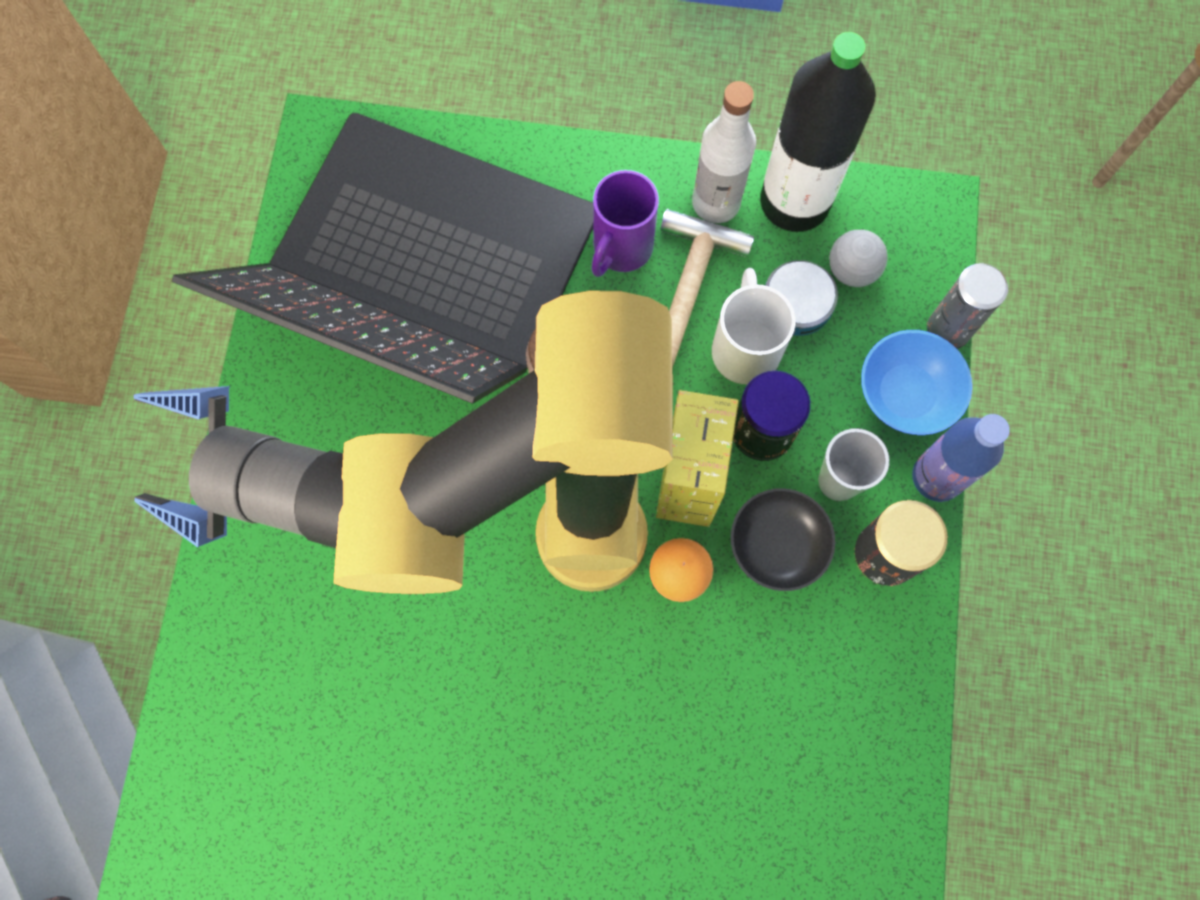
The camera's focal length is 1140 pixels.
Q1. Tell me which of the spot at pixel 346,194 and the bottle at pixel 818,136 is more distant from the lens.
A: the bottle at pixel 818,136
B: the spot at pixel 346,194
A1. B

Q2. Estimate depth: the can at pixel 806,293.
A: 3.11 meters
B: 2.04 meters
C: 0.88 meters
D: 1.34 meters
A2. D

Q3. is the spot at pixel 471,865 behind the spot at pixel 73,679 depth-wise
A: Yes
B: No
A3. B

Q4. What's the depth of the spot at pixel 773,507 in this frame?
A: 1.29 meters
B: 1.81 meters
A4. A

Q5. Do you think the spot at pixel 976,133 or the bowl at pixel 783,539 is closer to the camera?
A: the bowl at pixel 783,539
B: the spot at pixel 976,133
A5. A

